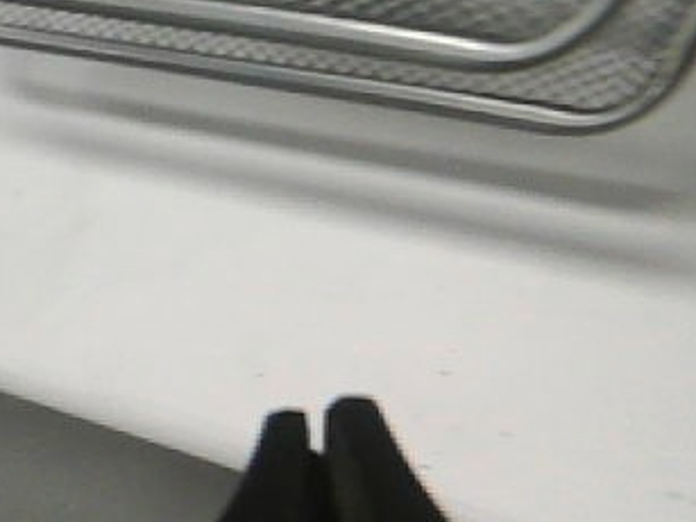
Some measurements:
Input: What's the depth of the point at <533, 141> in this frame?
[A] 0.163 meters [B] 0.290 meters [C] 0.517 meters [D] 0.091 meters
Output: B
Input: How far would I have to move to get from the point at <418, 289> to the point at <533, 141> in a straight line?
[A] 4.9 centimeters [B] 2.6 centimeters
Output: A
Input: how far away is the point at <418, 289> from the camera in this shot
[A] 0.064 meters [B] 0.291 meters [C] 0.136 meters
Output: B
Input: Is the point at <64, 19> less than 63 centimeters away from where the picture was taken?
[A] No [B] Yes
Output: B
